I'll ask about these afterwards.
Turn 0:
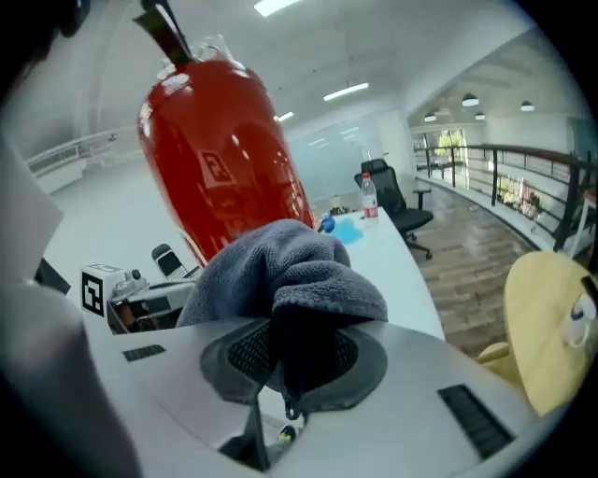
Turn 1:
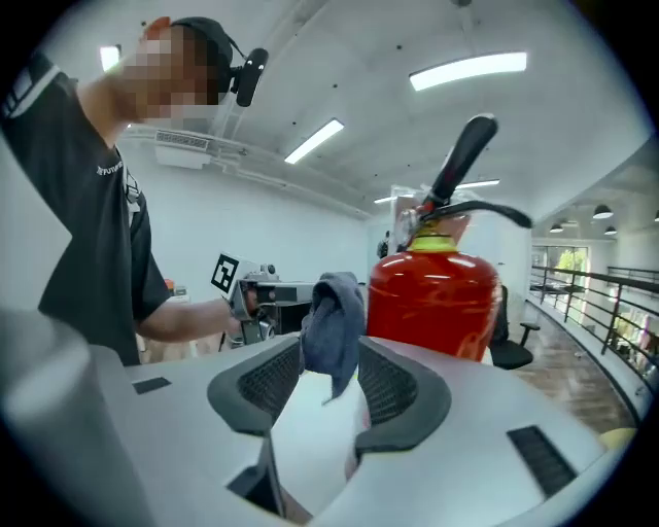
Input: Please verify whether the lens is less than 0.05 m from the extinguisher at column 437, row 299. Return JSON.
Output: {"answer": false}
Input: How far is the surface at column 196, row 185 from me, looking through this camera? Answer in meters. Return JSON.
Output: {"answer_m": 2.4}
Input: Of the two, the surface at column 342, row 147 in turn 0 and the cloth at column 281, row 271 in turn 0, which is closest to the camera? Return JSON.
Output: {"answer": "cloth at column 281, row 271 in turn 0"}
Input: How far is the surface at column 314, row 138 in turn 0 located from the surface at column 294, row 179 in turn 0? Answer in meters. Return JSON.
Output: {"answer_m": 5.5}
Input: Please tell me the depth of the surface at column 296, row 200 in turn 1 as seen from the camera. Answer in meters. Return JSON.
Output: {"answer_m": 4.0}
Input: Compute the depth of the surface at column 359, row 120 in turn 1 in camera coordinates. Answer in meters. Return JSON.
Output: {"answer_m": 2.3}
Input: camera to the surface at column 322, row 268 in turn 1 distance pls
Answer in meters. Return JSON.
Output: {"answer_m": 4.7}
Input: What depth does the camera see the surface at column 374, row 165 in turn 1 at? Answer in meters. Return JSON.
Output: {"answer_m": 3.8}
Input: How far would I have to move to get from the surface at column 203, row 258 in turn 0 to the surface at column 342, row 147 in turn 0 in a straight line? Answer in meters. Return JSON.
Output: {"answer_m": 5.3}
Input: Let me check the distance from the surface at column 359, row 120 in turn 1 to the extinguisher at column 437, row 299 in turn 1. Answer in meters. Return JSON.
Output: {"answer_m": 3.6}
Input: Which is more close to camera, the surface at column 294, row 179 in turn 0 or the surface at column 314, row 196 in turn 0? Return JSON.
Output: {"answer": "surface at column 294, row 179 in turn 0"}
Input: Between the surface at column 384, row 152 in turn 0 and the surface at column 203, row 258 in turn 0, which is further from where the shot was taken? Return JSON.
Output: {"answer": "surface at column 384, row 152 in turn 0"}
